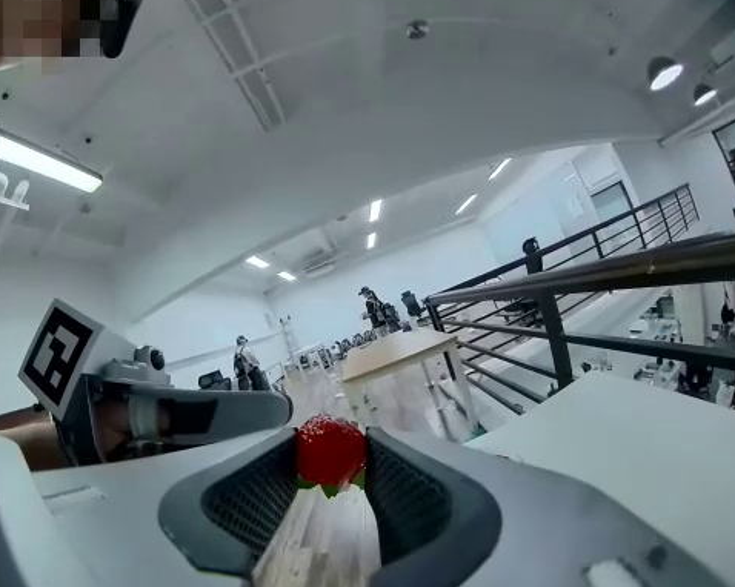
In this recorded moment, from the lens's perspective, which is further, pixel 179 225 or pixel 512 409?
pixel 179 225

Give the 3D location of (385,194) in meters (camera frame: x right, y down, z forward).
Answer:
(0.200, -1.047, 2.375)

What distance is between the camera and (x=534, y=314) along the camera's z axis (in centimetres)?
272.6

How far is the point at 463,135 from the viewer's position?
2391 millimetres

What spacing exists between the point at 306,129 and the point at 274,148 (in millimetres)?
416

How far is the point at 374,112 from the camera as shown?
2317 mm

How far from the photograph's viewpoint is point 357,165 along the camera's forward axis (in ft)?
7.647

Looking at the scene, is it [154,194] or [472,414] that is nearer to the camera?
[472,414]

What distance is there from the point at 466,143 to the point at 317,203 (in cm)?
185.1

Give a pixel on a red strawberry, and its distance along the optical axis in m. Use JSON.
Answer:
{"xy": [332, 452], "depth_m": 0.077}

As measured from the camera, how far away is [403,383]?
3.061 meters

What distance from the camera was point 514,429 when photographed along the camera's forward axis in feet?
1.405

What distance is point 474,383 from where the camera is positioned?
180.2 cm

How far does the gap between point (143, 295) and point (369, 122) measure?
3.454 meters

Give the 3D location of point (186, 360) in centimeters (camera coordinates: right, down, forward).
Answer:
(-292.4, 105.2, 295.2)

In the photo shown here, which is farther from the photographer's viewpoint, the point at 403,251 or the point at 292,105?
the point at 403,251

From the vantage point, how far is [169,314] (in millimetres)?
2941

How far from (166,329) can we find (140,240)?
1449 millimetres
